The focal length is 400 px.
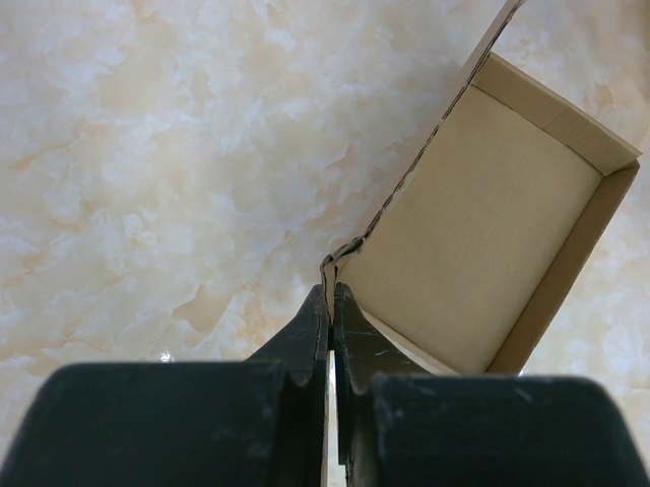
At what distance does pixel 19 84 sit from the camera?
29.0 centimetres

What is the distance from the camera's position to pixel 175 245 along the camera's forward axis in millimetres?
283

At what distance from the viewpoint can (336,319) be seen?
0.11 metres

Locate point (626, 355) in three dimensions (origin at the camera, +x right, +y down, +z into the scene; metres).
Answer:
(0.219, 0.082, 0.290)

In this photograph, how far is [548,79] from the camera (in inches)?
12.25

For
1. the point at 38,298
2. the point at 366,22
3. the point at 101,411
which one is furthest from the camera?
the point at 366,22

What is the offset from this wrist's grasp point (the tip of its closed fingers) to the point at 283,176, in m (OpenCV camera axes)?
(-0.035, -0.069, 0.143)

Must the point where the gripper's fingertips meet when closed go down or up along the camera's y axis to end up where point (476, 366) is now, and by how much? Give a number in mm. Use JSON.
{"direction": "down", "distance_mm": 69}

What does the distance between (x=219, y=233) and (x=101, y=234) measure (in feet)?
0.28

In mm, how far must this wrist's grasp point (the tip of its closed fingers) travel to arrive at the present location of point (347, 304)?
30

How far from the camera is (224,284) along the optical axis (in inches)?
11.08

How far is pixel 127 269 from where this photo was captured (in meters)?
0.28

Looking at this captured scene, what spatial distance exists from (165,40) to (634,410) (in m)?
0.44

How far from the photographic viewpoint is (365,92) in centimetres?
30.2

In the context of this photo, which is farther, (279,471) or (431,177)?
(431,177)

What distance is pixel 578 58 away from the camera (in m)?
0.31

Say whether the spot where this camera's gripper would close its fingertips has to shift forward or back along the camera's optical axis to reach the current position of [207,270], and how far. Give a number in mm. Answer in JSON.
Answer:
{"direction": "forward", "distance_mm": 133}

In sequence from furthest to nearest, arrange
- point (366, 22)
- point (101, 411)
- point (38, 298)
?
point (366, 22), point (38, 298), point (101, 411)

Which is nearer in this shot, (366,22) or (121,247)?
(121,247)

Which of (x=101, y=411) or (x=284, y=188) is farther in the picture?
(x=284, y=188)

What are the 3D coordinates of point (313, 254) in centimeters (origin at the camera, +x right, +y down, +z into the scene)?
(-1.2, 0.7, 28.7)

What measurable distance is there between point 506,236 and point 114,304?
287 millimetres

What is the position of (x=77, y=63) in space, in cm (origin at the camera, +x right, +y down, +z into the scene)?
(-18.9, -13.6, 29.4)

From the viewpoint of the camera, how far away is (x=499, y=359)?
0.28 meters

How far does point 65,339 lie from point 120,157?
13.4cm

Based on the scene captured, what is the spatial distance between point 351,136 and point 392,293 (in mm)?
121

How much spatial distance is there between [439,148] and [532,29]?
0.424 feet
